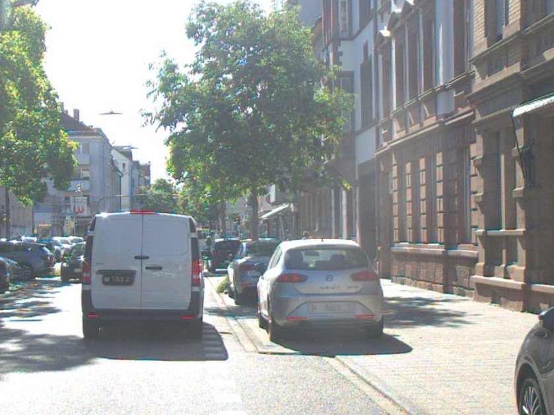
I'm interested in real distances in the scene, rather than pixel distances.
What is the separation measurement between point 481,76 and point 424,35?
5.76 m

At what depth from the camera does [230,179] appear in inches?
1164

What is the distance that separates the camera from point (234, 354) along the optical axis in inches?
549

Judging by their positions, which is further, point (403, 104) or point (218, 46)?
point (403, 104)

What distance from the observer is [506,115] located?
22.2 m

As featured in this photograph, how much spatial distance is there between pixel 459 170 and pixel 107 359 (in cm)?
1513

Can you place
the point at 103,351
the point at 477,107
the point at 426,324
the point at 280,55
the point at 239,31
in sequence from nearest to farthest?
the point at 103,351 → the point at 426,324 → the point at 477,107 → the point at 239,31 → the point at 280,55

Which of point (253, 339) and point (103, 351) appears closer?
point (103, 351)

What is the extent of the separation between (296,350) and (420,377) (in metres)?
3.32

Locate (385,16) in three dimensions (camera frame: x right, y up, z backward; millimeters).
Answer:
(3569, 6007, -35594)

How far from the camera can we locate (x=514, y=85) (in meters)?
21.4

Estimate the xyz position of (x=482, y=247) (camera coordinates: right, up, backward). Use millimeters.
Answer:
(4600, -848, -24166)

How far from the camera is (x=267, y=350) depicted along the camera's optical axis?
14.8m

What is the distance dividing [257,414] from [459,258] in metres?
17.8

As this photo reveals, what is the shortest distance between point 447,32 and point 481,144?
14.7 ft

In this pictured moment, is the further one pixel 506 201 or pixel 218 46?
pixel 218 46

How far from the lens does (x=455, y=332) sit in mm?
16645

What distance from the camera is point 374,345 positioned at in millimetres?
15278

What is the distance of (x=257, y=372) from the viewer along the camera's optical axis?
11879 millimetres

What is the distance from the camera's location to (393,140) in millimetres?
33141

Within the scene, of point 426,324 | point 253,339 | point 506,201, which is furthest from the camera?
point 506,201

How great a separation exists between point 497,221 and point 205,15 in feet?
38.4

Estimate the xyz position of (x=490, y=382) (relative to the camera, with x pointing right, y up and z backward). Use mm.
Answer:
(2208, -1726, -11149)
